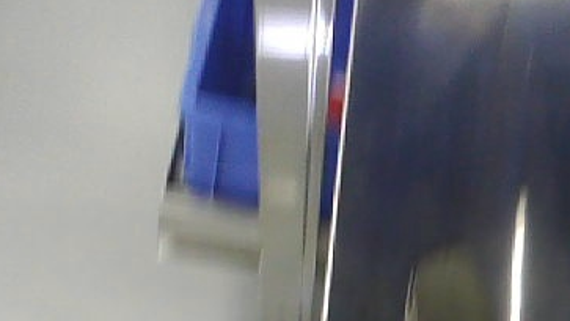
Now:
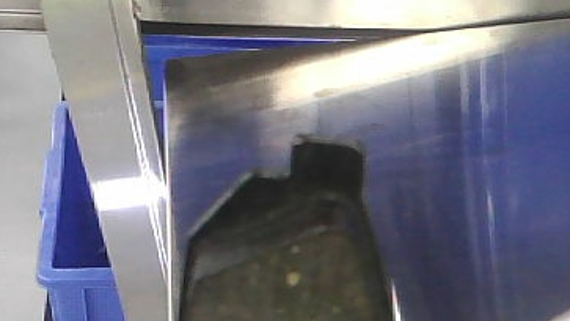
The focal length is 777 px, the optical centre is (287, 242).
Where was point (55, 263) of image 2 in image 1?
[200, 89]
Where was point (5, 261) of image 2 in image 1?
[137, 77]
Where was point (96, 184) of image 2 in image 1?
[264, 22]
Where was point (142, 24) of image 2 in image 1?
out of view
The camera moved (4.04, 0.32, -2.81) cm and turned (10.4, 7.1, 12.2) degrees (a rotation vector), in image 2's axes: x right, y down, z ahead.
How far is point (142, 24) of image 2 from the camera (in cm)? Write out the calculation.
In image 1: out of view, so can't triangulate
Depth ≈ 58.6 cm
